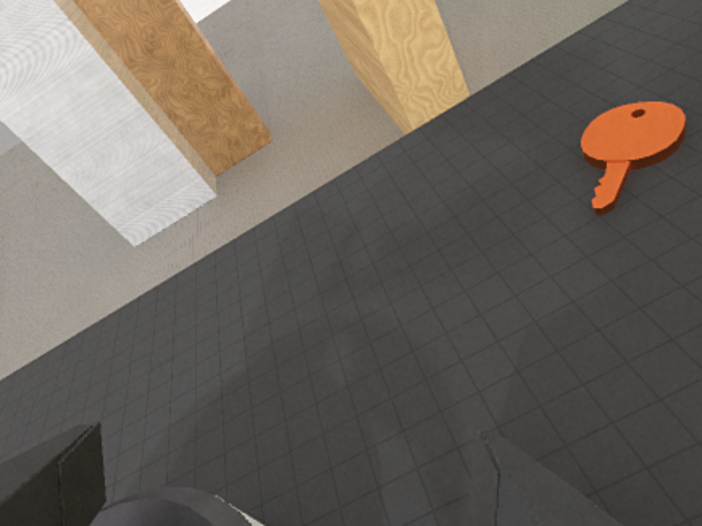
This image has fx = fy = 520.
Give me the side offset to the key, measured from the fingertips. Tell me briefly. 9.4 centimeters to the right.
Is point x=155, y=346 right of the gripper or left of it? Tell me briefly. It's left for point x=155, y=346.
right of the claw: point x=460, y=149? Yes.
